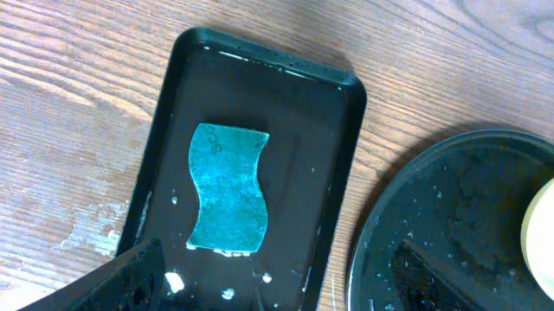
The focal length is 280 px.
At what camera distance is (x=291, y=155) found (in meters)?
0.298

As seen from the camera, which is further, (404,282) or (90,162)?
(90,162)

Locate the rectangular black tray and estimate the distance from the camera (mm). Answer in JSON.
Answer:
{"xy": [338, 174], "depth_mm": 299}

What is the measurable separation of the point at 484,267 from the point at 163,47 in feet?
1.437

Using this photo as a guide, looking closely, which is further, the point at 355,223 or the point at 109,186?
the point at 355,223

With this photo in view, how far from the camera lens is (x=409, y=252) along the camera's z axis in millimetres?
85

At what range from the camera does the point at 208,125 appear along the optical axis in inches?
10.86

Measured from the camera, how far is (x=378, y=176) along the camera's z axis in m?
0.318

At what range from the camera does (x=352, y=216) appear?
31.1cm

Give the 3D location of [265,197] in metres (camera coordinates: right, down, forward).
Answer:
(-0.014, 0.043, 0.293)

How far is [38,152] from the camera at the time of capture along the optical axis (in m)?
0.266

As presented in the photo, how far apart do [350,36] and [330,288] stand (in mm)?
281

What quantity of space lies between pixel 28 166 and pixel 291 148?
25.4 cm

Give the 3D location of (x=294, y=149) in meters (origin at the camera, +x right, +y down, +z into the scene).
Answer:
(0.016, -0.007, 0.299)

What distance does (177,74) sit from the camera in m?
0.267

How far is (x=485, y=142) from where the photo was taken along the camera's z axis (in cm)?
32.6

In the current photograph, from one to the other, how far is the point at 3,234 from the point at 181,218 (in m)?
0.161

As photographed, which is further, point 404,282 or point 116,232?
point 116,232
